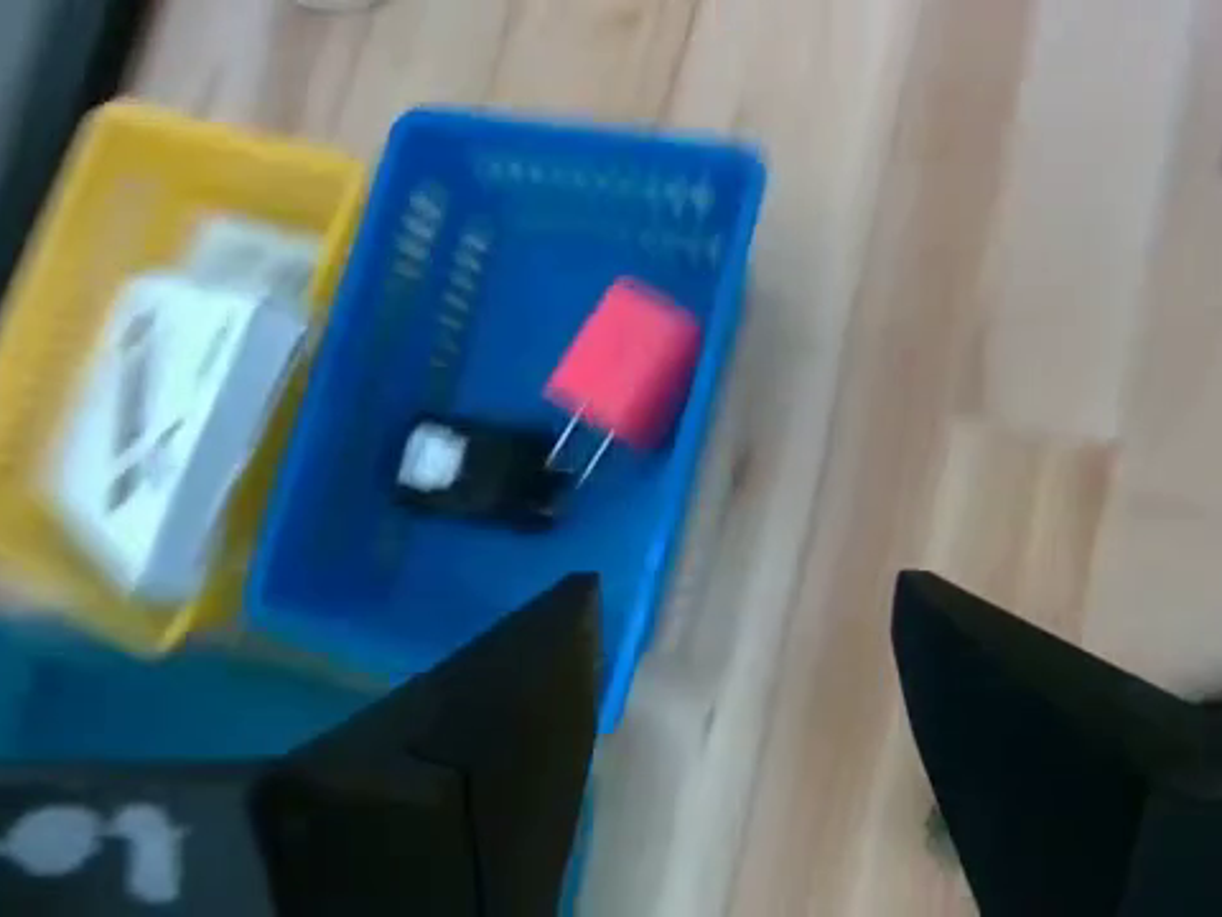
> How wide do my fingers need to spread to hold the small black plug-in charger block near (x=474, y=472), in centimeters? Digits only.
2.8
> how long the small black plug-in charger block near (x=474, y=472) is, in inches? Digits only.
1.9
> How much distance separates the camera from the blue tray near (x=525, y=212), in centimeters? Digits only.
26.3
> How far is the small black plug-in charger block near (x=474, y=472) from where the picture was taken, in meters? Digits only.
0.233
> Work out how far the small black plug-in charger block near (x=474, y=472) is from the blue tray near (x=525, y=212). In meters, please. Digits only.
0.088
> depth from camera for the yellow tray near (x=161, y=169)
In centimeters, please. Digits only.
28.3
